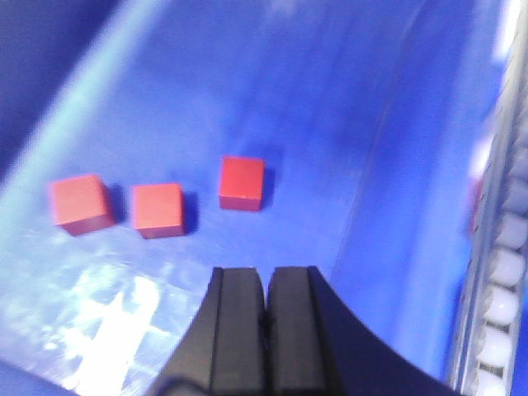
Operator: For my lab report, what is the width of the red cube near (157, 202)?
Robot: My estimate is 4.0 cm.
